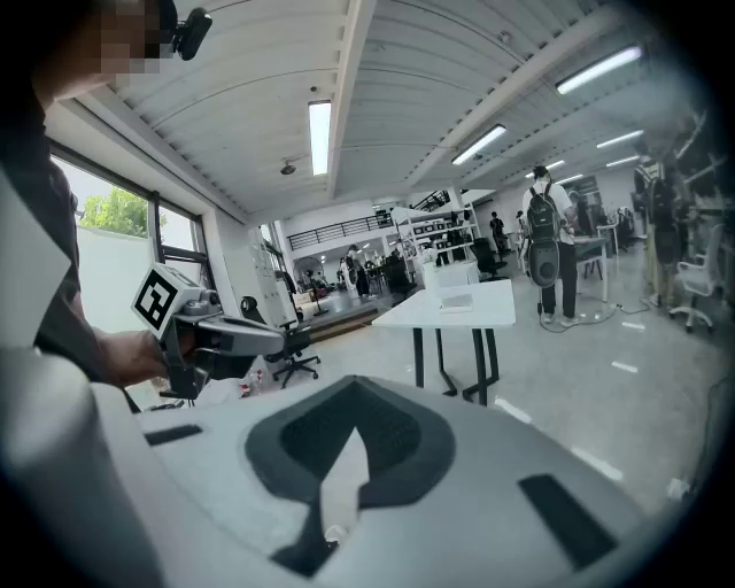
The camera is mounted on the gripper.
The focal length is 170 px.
farther object (the spot at pixel (x=371, y=183) | the spot at pixel (x=346, y=175)): the spot at pixel (x=371, y=183)
camera depth of the table at (x=494, y=306): 2 feet
the spot at pixel (x=504, y=304) observed depth: 2 feet
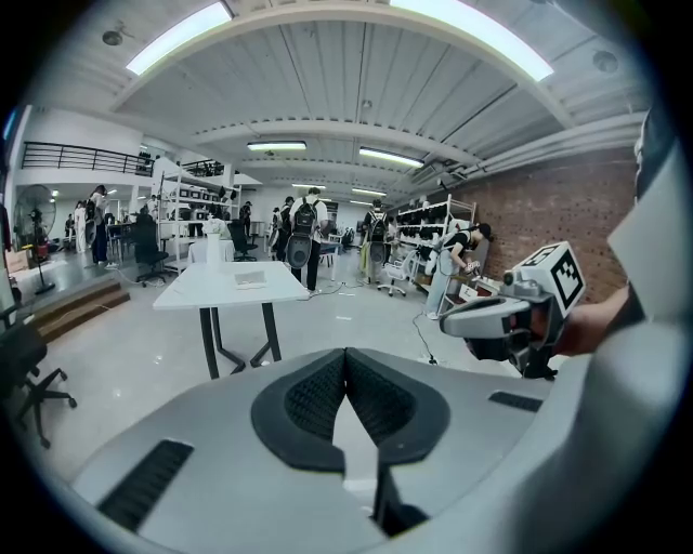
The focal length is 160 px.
farther object (the spot at pixel (x=382, y=287) | the case at (x=250, y=278)): the spot at pixel (x=382, y=287)
camera depth of the spot at pixel (x=488, y=258): 7 feet
the spot at pixel (x=374, y=289) observed depth: 10 feet
